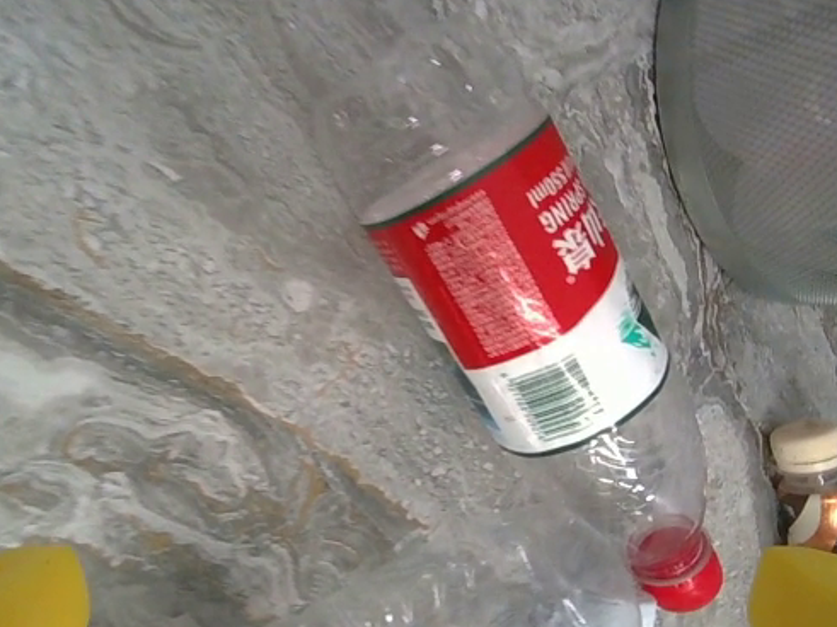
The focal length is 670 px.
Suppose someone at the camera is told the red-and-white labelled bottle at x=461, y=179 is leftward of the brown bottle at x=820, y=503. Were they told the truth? yes
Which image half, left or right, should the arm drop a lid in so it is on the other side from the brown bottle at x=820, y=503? left
